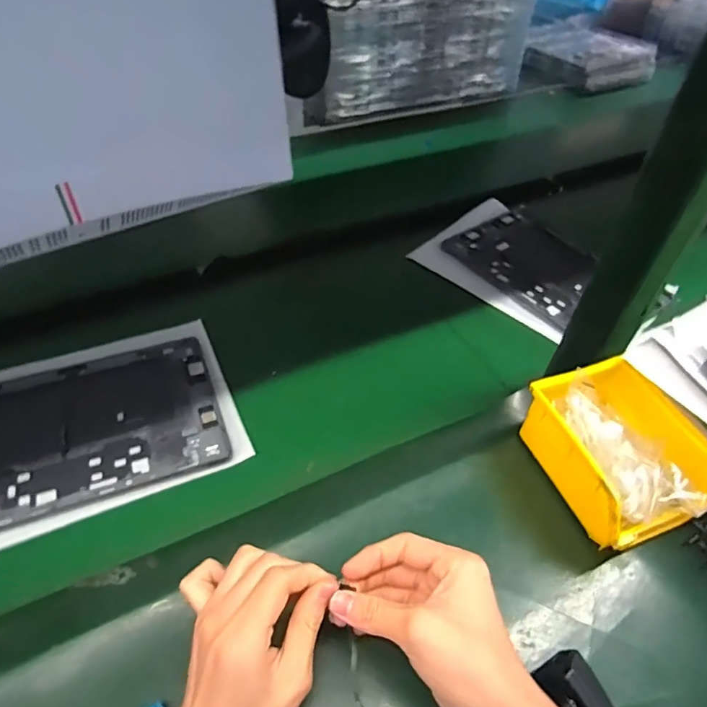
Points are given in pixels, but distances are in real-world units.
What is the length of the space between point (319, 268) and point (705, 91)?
1.623 ft

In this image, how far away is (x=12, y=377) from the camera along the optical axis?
0.51 m

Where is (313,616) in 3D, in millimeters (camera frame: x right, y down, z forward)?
(-25, 164, 298)

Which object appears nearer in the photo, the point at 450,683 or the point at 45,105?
the point at 450,683

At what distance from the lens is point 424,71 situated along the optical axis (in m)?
1.00

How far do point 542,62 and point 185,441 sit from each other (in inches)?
46.72

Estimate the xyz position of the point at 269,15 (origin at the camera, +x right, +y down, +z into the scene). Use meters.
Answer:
(-0.082, -0.325, 0.536)

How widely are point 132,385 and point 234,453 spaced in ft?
0.46

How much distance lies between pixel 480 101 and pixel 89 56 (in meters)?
0.83

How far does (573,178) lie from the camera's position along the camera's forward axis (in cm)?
83.1

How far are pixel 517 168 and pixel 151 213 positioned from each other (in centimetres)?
69.9

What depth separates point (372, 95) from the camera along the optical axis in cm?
96.9

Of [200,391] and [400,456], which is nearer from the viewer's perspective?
[400,456]

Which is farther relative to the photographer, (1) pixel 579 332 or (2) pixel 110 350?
(2) pixel 110 350

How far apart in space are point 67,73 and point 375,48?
1.963ft

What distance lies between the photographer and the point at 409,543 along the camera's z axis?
12.98 inches

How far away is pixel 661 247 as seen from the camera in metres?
0.37

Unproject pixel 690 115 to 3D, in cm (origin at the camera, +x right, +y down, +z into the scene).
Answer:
(20.8, -14.4, 33.2)

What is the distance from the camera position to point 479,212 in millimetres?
758

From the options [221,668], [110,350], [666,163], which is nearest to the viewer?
[221,668]

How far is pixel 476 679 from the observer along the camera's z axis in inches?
10.36

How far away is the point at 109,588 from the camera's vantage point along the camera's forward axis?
36.4cm

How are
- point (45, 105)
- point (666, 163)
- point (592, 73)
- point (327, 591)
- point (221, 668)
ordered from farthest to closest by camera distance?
point (592, 73) → point (45, 105) → point (666, 163) → point (327, 591) → point (221, 668)
